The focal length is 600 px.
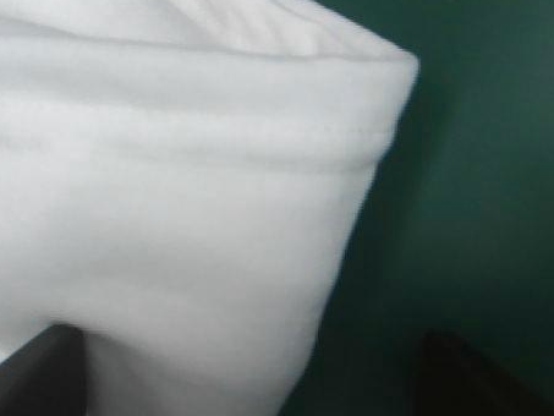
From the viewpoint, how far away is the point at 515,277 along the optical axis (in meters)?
0.114

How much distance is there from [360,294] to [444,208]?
0.081 feet

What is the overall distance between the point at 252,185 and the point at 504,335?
0.055m

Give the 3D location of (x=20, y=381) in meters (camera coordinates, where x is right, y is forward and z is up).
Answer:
(-0.040, 0.092, -0.027)

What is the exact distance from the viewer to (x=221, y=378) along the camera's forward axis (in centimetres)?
11.6

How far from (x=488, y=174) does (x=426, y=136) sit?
14 millimetres

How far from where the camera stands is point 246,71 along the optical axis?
108mm

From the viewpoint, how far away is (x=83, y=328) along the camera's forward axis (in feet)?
0.400

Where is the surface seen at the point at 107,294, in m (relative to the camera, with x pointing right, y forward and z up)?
(-0.034, 0.119, -0.017)

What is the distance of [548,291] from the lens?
112 mm

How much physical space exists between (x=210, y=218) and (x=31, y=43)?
0.050 metres

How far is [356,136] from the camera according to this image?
107mm

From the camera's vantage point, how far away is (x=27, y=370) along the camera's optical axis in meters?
0.095

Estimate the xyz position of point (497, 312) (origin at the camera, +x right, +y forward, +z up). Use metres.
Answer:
(0.041, 0.116, -0.020)

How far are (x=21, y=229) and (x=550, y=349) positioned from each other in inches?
4.03

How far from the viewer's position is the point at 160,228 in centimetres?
11.4

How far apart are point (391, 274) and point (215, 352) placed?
0.039m

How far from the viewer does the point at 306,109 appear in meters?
0.108
